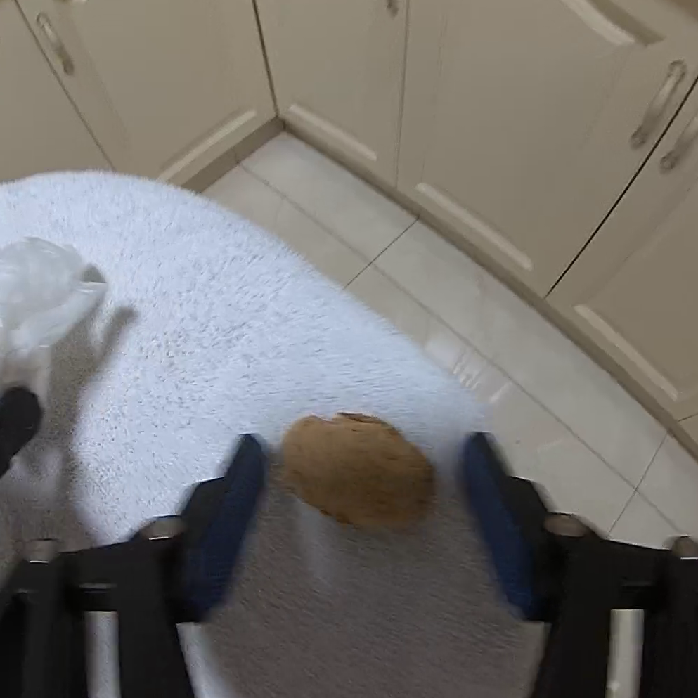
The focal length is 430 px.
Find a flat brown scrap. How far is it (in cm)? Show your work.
Position in the image: (358, 469)
Endpoints: (279, 469), (435, 472)
Size in the image = sqrt((435 - 279)^2 + (472 - 469)^2) = 156 px
Physical size ≈ 4.0 cm
Distance from the camera = focal length * physical size / size in the image = 430 * 4.0 / 156 = 11.0 cm
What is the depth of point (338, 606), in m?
0.10
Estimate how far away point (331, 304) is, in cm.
13.6
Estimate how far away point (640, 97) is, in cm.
35.9
